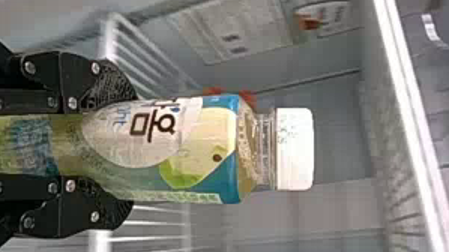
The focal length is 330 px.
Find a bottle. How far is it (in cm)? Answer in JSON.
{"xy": [182, 149], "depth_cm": 14.1}
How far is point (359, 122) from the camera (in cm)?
59.1
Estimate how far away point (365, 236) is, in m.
0.547
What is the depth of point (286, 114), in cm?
14.9
